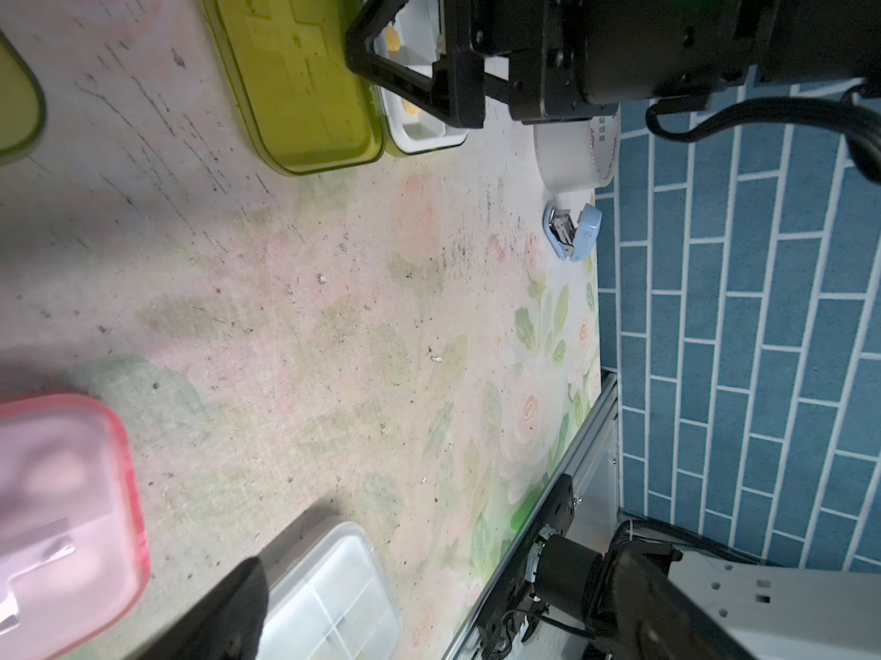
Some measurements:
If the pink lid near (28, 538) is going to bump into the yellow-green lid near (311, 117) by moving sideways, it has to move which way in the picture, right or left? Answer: right
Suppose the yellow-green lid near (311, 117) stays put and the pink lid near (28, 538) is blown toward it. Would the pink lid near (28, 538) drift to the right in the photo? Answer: yes
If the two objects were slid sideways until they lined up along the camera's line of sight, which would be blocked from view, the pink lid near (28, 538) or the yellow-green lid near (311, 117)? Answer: the yellow-green lid
